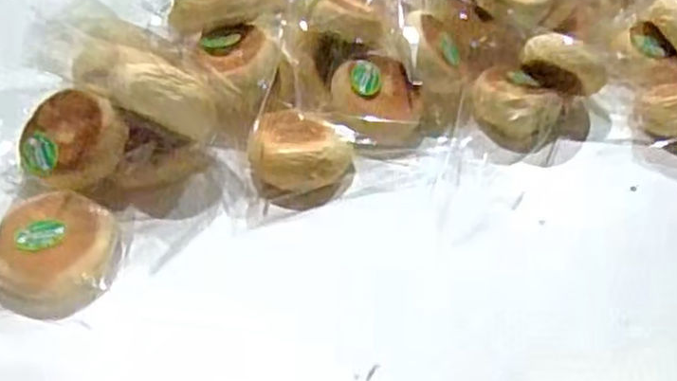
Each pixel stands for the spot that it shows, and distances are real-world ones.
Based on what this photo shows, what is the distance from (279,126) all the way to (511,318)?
27.5 cm

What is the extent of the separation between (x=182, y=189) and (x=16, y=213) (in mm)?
139

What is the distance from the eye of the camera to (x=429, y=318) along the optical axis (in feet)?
1.931

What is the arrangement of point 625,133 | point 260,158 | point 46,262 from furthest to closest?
1. point 625,133
2. point 260,158
3. point 46,262

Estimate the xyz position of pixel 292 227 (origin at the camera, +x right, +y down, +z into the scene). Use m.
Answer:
(-0.040, 0.033, 0.644)

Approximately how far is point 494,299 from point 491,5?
31.2 cm

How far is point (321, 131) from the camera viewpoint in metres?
0.697

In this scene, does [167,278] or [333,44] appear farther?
[333,44]

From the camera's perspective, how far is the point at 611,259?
0.645 m

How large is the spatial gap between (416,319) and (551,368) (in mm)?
110

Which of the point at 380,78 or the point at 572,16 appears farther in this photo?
the point at 572,16

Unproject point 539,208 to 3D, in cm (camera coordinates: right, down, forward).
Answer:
(18.6, 1.7, 66.7)

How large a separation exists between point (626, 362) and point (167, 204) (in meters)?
0.413

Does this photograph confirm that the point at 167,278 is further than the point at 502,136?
No

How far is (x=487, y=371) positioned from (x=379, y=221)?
167mm

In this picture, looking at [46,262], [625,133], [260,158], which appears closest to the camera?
[46,262]

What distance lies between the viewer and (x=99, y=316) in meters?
0.567

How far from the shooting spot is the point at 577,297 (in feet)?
2.019

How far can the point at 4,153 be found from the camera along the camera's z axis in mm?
657

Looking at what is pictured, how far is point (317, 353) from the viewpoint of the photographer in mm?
564

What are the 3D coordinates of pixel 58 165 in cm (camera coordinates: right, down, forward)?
(-23.2, -2.1, 62.0)

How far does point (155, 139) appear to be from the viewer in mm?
650

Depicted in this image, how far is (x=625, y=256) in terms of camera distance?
651 mm
